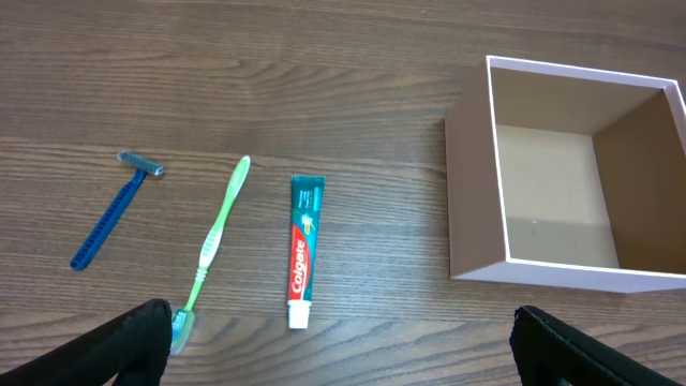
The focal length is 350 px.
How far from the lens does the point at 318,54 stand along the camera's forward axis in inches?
16.58

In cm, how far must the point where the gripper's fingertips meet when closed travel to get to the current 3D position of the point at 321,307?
23.3

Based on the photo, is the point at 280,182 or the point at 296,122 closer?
the point at 280,182

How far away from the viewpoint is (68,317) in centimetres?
29.3

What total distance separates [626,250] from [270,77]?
42.5cm

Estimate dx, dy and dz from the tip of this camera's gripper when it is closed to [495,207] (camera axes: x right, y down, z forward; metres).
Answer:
(0.117, -0.023, 0.170)

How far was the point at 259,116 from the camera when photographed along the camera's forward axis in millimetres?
382

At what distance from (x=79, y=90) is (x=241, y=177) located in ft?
0.681

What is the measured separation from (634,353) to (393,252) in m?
0.248

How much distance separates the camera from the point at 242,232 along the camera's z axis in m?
0.334

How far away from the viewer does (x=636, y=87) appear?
0.331m

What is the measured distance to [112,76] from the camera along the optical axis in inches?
15.04

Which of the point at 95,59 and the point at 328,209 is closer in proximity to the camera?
the point at 328,209

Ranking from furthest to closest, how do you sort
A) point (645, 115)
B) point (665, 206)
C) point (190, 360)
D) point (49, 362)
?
point (645, 115)
point (665, 206)
point (190, 360)
point (49, 362)

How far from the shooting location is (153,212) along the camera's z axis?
33.2 centimetres

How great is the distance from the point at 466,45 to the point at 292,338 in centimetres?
40.7

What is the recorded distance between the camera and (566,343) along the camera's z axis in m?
0.073

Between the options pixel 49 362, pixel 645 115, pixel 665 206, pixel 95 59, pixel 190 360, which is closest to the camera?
pixel 49 362

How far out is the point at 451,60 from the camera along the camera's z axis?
43.8 centimetres

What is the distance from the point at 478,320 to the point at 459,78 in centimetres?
28.1

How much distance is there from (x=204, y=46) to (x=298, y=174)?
199 millimetres

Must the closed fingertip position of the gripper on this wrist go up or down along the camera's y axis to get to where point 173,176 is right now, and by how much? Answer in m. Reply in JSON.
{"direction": "up", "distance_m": 0.051}

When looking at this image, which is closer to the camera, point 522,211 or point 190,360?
point 190,360

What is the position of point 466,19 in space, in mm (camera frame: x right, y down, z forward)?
(166, -235, 467)

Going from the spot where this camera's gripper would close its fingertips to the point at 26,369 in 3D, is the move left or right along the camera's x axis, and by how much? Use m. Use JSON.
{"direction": "left", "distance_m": 0.053}

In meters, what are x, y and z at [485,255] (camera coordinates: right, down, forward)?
(0.112, 0.049, 0.275)

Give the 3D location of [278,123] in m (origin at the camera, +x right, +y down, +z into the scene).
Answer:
(-0.072, -0.077, 0.381)
